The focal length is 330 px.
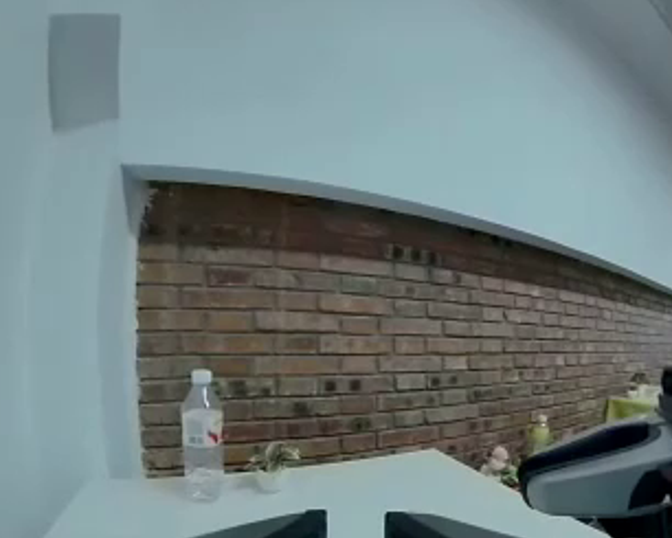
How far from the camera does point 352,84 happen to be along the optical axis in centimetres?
91.7

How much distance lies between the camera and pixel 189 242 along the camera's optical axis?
82.9 cm

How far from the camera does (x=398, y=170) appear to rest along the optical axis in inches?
36.06

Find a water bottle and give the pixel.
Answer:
(203, 431)

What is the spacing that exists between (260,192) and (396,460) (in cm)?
77.1

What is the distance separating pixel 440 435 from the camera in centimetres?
95.8

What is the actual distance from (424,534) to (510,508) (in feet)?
1.815

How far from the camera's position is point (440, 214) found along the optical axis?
988mm

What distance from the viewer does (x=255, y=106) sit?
2.634 ft

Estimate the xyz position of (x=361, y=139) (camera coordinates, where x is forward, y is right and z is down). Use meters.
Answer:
(0.891, 0.064, -0.345)

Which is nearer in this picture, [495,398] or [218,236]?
[218,236]

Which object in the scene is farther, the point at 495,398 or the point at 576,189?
the point at 576,189

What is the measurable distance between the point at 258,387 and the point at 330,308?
0.957 ft

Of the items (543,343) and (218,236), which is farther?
(543,343)

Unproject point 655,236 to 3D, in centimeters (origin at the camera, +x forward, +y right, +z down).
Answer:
(158.1, 191.6, -32.4)

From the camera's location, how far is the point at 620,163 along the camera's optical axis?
150.8cm

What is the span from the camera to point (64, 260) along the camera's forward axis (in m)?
0.550

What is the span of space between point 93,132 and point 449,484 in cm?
101.2
